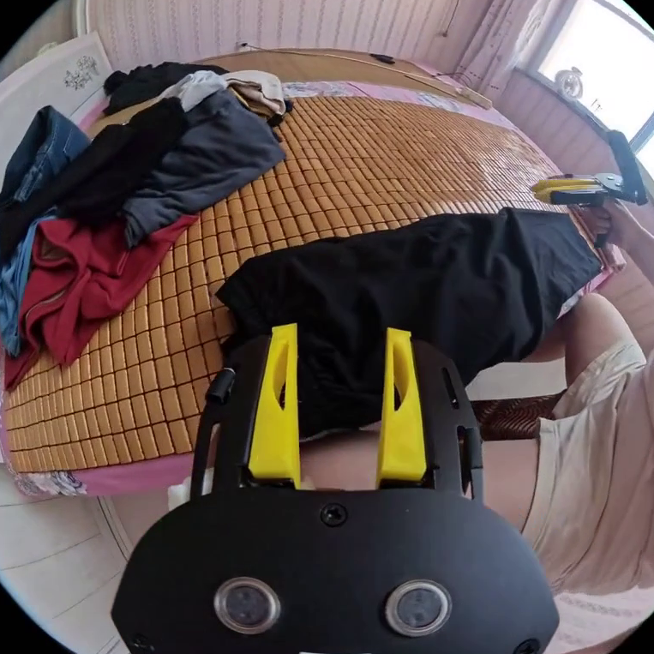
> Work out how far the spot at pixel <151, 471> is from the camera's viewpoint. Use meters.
Approximately 0.251 m.
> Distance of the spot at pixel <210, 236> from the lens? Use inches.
Approximately 14.6 in.
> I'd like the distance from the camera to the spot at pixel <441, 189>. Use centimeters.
Approximately 49.6 cm.
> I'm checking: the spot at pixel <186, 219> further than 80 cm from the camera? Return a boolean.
False
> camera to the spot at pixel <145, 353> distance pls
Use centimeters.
Approximately 29.9 cm.
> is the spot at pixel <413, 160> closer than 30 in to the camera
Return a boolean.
True
